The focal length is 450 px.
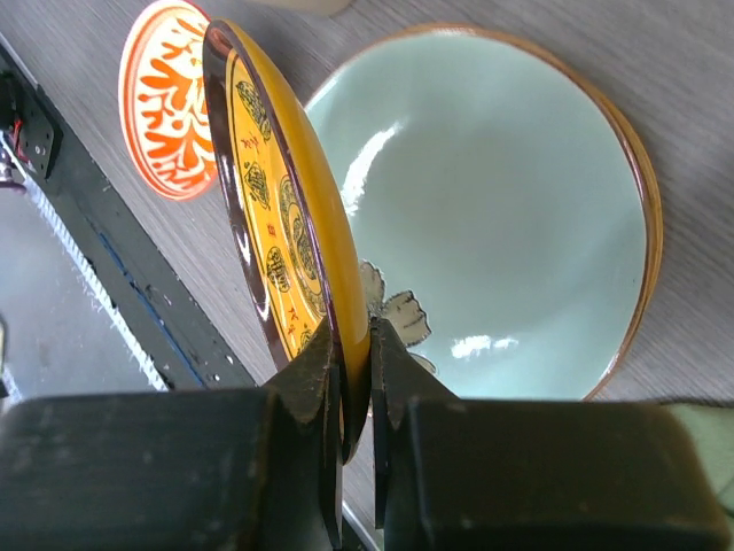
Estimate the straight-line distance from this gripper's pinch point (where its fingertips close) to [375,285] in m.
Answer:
0.103

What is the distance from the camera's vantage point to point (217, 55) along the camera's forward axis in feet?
0.552

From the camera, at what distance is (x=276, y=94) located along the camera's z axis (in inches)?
4.38

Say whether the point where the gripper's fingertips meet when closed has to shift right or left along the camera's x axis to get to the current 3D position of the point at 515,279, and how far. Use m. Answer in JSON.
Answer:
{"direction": "right", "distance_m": 0.073}

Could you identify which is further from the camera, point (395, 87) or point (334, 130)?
point (334, 130)

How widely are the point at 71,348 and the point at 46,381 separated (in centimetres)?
12.3

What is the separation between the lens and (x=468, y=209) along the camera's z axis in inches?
8.61

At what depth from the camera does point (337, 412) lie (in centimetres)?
9.5

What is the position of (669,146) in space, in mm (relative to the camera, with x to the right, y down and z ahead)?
(124, -53, 183)

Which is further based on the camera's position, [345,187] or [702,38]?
[345,187]

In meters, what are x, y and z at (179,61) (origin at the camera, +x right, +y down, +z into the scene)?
(-0.127, -0.143, 0.298)

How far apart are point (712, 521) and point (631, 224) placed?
6.30 inches

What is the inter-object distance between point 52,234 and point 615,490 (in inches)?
24.94

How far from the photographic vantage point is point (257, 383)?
359mm

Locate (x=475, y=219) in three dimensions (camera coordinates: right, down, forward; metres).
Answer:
(0.052, -0.027, 0.218)

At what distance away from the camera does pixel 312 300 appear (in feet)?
0.629

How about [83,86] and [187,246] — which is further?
[83,86]

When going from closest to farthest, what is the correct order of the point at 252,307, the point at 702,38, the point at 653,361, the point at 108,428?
1. the point at 108,428
2. the point at 702,38
3. the point at 653,361
4. the point at 252,307

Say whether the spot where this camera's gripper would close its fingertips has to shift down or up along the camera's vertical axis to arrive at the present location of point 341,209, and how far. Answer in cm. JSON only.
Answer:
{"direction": "up", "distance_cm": 3.4}

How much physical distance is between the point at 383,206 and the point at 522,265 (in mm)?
82

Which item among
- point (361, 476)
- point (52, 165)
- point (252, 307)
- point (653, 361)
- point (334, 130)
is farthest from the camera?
point (52, 165)

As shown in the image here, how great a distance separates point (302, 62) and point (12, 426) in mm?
287

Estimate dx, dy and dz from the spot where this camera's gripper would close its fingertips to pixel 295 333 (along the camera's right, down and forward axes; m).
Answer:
(-0.031, 0.009, 0.056)

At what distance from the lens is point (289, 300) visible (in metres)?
0.207

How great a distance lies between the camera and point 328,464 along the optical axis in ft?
0.254

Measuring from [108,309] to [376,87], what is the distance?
1.320 feet

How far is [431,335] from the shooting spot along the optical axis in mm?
237
